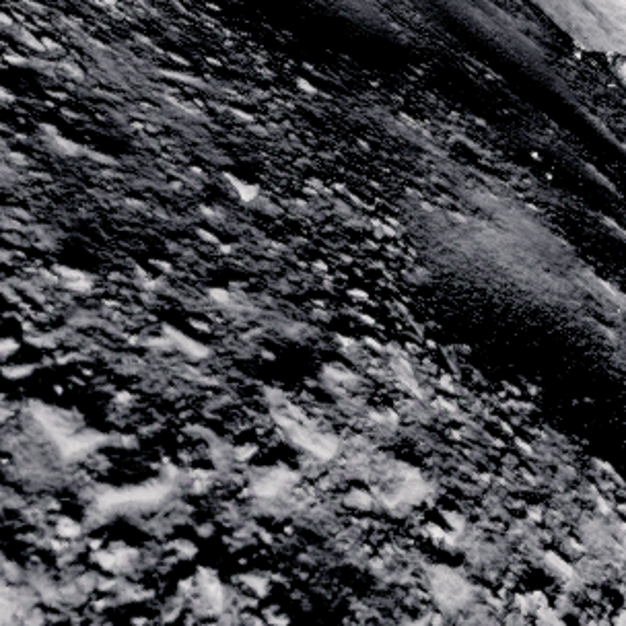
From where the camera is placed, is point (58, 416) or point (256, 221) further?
point (256, 221)

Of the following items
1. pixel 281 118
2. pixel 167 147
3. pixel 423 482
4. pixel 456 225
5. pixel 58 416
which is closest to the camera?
pixel 58 416

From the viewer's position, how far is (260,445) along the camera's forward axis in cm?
89

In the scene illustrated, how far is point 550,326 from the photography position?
1.56 metres

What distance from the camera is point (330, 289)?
45.0 inches

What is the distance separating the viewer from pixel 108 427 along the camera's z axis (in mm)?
781

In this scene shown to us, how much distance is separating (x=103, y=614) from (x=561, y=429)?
3.03 feet

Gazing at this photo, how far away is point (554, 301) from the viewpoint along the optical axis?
165 centimetres

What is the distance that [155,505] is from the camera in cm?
77

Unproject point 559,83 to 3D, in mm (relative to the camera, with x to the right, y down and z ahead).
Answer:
(1339, -1242, 3346)

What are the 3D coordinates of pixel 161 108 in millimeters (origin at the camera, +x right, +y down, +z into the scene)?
(-271, -369, 1146)

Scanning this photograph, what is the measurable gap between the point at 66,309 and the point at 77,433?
150mm

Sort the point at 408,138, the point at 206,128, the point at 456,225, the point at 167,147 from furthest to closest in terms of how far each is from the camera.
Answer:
the point at 408,138 > the point at 456,225 > the point at 206,128 > the point at 167,147

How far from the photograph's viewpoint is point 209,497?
0.81 m

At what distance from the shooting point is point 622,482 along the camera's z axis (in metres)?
1.35

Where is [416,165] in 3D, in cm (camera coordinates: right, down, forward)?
(27, -38, 164)

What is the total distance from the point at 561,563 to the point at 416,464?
0.30m

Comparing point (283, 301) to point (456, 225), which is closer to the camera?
point (283, 301)

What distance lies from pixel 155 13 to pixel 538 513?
3.92 ft

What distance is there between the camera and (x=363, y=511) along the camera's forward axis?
93cm

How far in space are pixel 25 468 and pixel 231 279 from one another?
0.40 m

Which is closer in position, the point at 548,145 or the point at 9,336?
the point at 9,336

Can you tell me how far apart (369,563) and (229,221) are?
535mm
